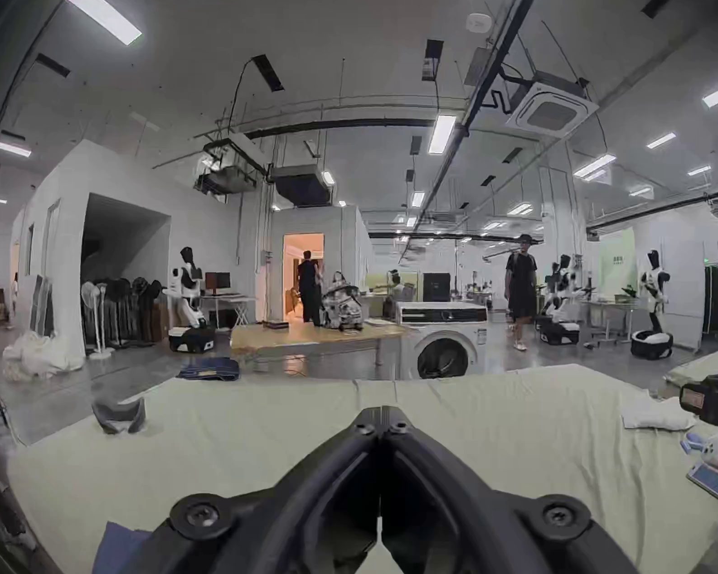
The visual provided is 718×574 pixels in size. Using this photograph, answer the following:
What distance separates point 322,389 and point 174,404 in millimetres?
572

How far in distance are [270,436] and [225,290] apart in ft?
18.664

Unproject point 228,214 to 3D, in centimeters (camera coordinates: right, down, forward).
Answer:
(-333.7, -186.7, 593.8)

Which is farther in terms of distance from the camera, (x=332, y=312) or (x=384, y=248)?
(x=384, y=248)

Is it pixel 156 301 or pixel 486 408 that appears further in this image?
pixel 156 301

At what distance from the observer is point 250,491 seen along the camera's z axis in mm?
390

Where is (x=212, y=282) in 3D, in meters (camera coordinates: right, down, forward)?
(-3.199, -0.108, 5.085)

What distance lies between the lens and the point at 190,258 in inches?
134.23

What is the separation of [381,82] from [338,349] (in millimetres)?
5541

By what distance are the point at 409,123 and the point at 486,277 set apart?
17.922 feet

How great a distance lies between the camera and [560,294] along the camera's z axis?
11.677ft

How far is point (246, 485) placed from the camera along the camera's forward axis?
1.325 feet

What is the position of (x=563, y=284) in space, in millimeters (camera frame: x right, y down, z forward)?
(3471, -67, 3497)

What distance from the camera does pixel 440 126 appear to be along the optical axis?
3.340m

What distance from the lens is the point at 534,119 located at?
2.476 meters

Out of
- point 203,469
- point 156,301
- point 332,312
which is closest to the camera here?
point 203,469

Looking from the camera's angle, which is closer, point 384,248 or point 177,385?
point 177,385

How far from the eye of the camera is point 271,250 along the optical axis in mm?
6757

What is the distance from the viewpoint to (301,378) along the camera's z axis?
109.8 cm

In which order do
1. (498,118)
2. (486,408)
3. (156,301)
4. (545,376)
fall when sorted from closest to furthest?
(486,408) < (545,376) < (156,301) < (498,118)

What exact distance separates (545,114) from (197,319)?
5684 millimetres

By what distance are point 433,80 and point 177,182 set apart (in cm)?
564.4

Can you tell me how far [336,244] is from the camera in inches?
261.55
